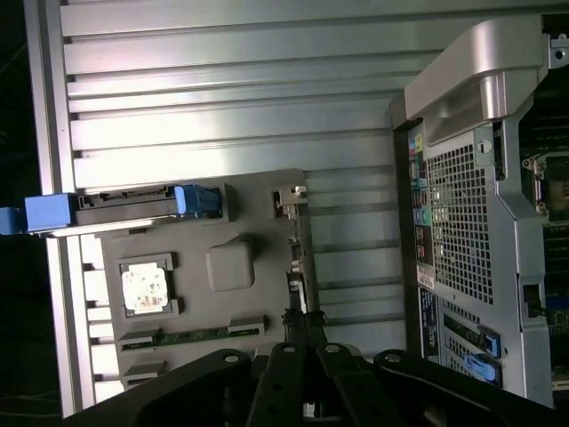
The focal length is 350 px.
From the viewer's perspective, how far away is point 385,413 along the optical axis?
7.3 centimetres

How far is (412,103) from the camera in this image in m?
0.300

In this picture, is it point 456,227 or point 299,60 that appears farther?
point 299,60

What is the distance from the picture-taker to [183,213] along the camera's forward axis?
0.210 m

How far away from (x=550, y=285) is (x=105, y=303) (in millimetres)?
468

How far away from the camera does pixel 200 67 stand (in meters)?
0.367

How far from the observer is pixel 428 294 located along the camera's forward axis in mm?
358

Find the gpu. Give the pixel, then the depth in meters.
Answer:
(297, 266), 0.298 meters

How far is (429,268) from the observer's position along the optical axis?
0.327 meters

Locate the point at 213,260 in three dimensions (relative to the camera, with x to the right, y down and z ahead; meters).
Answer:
(-0.045, 0.027, 0.225)

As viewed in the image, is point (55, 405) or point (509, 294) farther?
point (55, 405)

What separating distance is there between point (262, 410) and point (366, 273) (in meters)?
0.314

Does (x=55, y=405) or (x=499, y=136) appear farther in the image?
(x=55, y=405)

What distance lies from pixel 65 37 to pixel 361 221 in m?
0.371

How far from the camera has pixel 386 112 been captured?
1.206 ft

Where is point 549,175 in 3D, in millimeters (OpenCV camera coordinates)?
(273, -43, 355)

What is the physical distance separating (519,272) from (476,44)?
139 millimetres

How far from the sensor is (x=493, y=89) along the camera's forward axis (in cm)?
21.0
